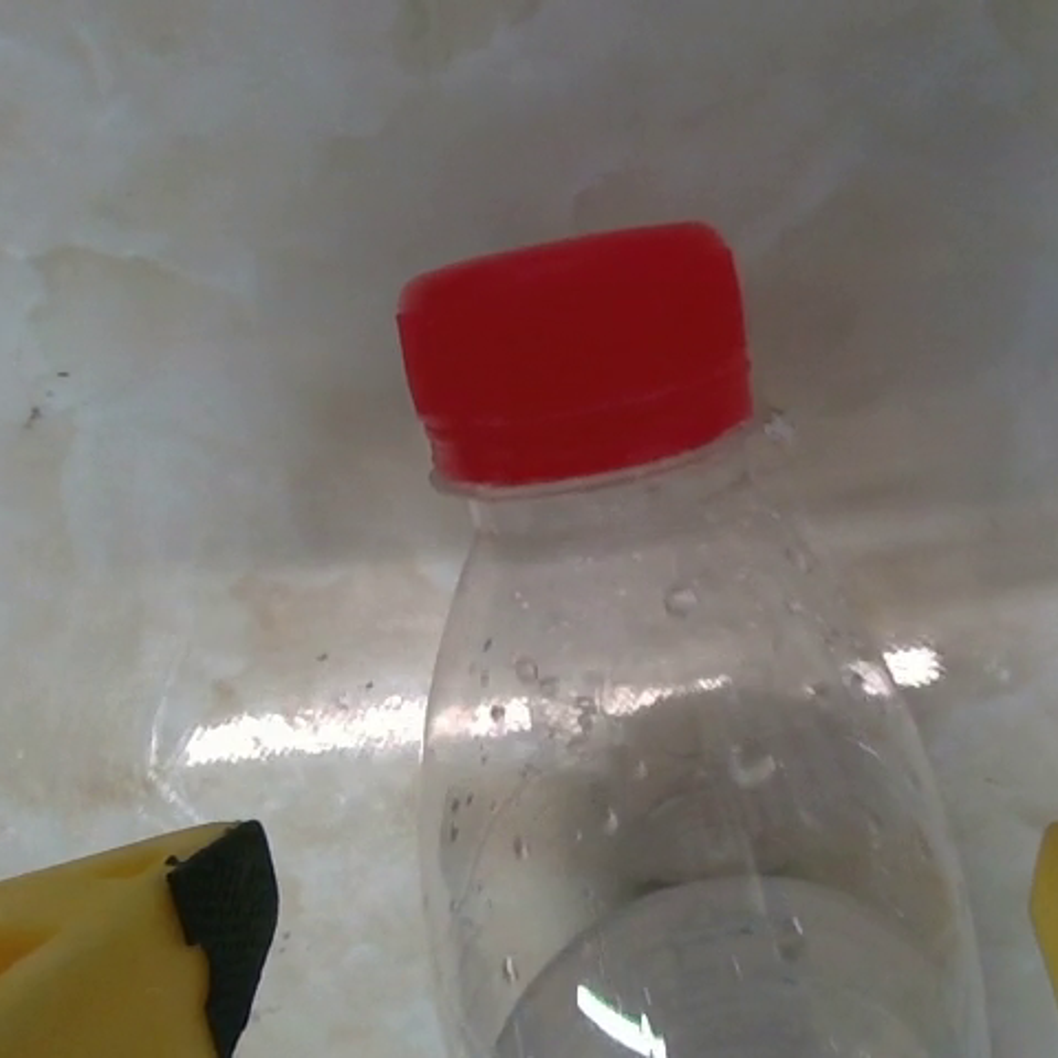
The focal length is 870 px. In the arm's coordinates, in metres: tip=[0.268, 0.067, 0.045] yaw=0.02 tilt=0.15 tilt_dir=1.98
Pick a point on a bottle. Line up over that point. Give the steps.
Bottle: at (688, 858)
Spot straight below the gripper: (664, 726)
Gap right in the image ≈ 0.004 m
Gap up in the image ≈ -0.019 m
Image right, in the arm's axes = (cos(yaw), sin(yaw)) = (cos(0.02), sin(0.02)) = (1.000, 0.020)
Image up, in the arm's axes = (-sin(yaw), cos(yaw)) = (-0.020, 1.000)
Move = gap right × image right + gap up × image up = 0.004 × (1.000, 0.020) + (-0.019) × (-0.020, 1.000) = (0.004, -0.019) m
Target = tip + move = (0.268, 0.067) + (0.004, -0.019) = (0.272, 0.048) m
Length of the move = √(0.004² + (-0.019)²) = 0.019 m
Already lined up (within 0.02 m)? 0.019 < 0.02, so yes
